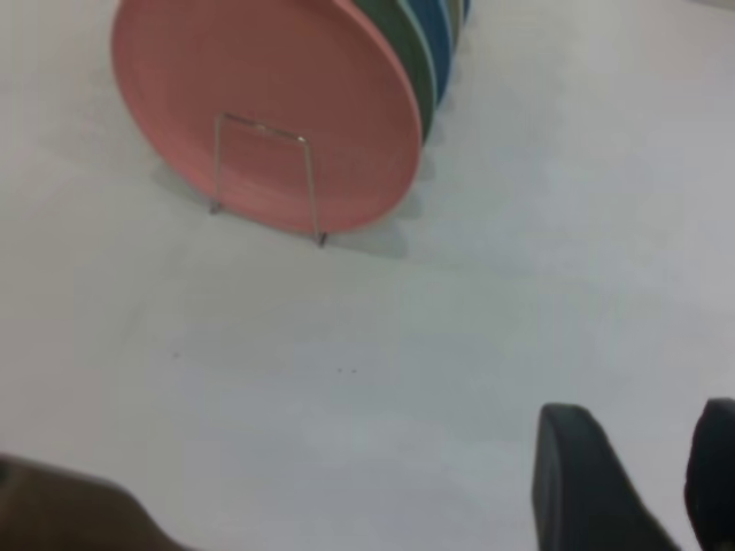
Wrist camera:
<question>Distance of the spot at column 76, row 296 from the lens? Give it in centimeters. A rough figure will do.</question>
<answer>About 47cm</answer>
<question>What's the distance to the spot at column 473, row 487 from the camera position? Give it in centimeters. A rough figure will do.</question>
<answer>About 43cm</answer>
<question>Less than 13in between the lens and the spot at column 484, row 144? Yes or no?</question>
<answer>No</answer>
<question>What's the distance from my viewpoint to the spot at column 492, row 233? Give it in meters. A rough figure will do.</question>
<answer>About 0.53m</answer>
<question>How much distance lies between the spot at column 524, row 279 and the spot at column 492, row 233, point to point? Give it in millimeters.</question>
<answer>About 44mm</answer>
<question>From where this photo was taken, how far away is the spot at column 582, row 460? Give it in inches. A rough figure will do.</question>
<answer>About 4in</answer>
